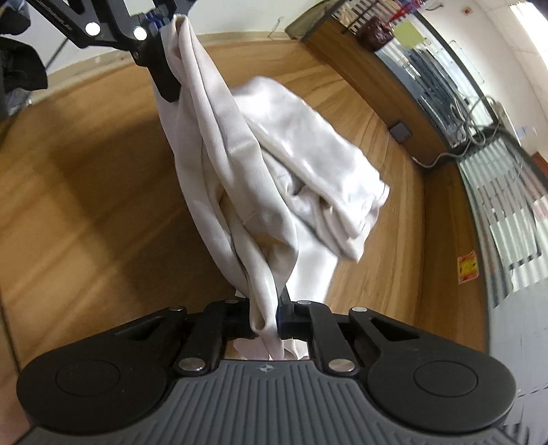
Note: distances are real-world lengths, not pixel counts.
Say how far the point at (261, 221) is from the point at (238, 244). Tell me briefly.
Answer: 0.015 m
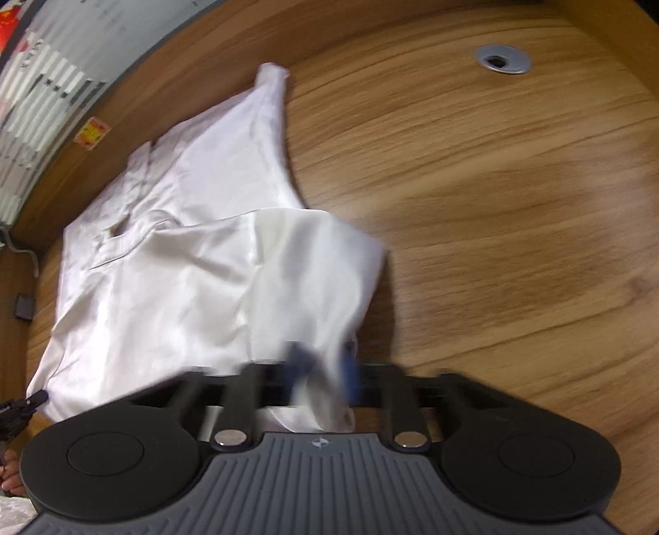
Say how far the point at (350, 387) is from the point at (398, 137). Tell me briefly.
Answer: 0.220 m
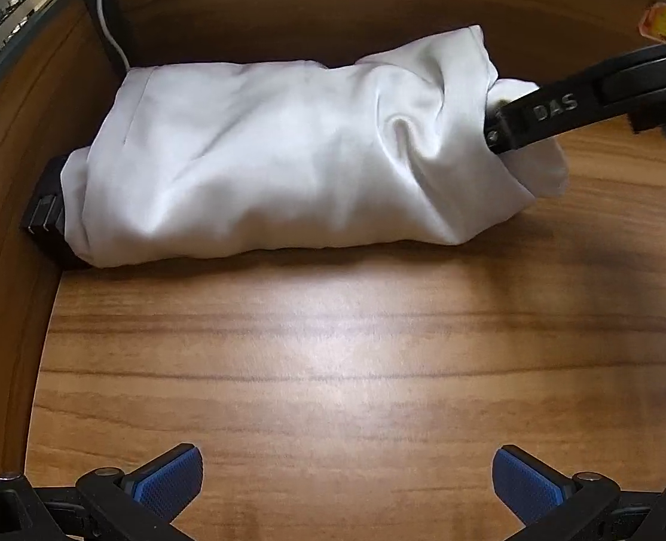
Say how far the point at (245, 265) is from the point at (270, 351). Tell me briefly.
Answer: 0.058 m
